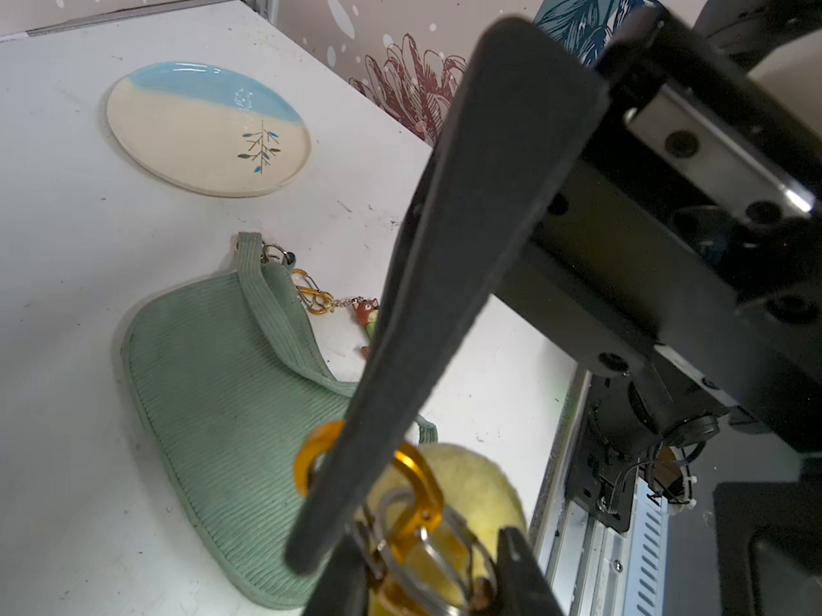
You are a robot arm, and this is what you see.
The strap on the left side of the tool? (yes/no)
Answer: Yes.
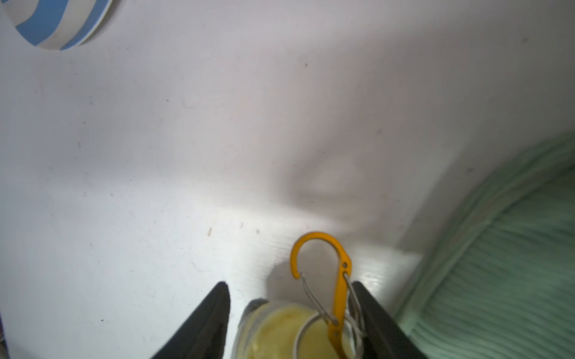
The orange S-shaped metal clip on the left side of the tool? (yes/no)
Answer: No.
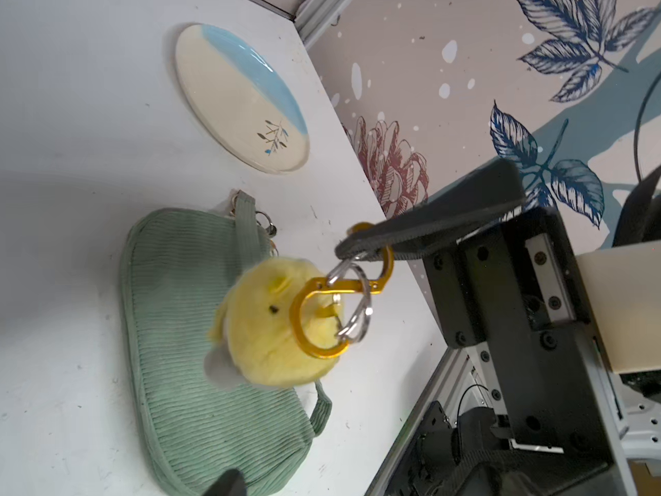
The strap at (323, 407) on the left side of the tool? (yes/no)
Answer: Yes.
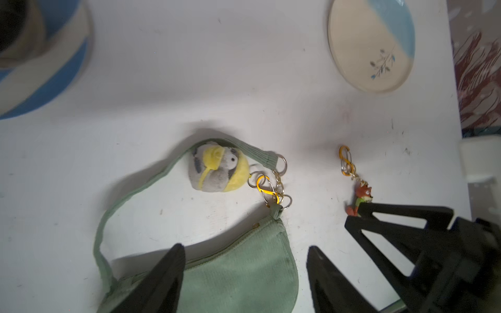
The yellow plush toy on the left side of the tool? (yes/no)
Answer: Yes.
